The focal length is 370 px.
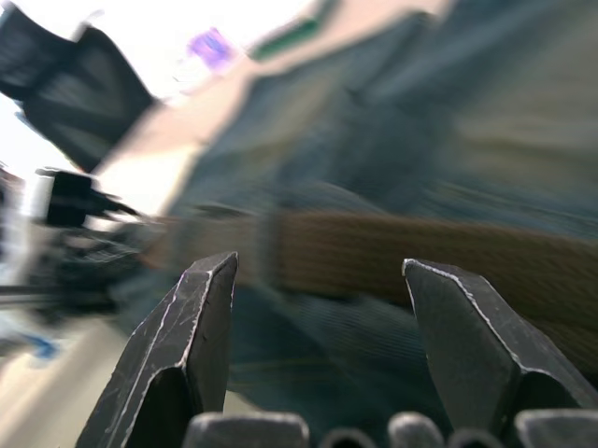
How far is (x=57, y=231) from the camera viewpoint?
0.793ft

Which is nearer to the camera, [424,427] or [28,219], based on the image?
[424,427]

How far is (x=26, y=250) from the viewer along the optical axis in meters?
0.23

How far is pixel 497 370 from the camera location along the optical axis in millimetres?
60

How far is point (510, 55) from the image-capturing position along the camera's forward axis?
24.5cm

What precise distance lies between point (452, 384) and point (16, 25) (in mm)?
1203

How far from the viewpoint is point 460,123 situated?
0.748 ft

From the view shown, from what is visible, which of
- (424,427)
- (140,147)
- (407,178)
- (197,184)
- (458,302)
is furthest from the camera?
(140,147)

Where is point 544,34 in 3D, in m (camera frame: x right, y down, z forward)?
(0.163, -0.127, 0.241)

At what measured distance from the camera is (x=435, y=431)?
0.171 feet

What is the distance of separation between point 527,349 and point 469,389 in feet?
0.05

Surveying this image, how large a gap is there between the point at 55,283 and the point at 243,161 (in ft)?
0.69

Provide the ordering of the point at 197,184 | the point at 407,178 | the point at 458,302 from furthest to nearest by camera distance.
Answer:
the point at 197,184 > the point at 407,178 > the point at 458,302

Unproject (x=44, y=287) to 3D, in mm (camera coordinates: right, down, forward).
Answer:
(-169, 43, 238)

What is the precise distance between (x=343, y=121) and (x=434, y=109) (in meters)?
0.09

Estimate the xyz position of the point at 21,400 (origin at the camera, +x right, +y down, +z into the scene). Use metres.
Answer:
(-0.264, 0.169, 0.342)

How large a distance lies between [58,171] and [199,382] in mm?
242

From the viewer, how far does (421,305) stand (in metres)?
0.09

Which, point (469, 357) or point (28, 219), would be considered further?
point (28, 219)

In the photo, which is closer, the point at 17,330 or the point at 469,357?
the point at 469,357

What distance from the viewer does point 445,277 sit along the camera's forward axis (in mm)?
79

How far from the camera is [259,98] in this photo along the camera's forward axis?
0.49 meters

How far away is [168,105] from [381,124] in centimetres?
66.3
